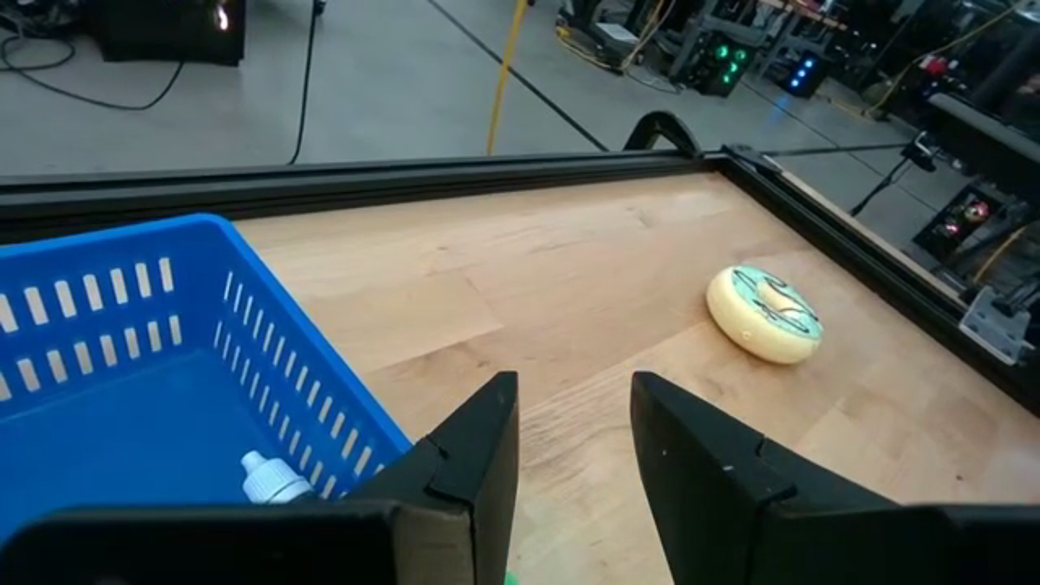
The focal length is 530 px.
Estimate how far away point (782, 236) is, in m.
0.534
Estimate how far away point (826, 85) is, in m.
5.534
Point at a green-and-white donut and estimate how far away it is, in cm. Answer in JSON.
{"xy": [764, 311], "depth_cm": 34.7}
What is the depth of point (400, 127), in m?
2.156
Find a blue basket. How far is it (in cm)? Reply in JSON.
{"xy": [145, 358], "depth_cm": 19.3}
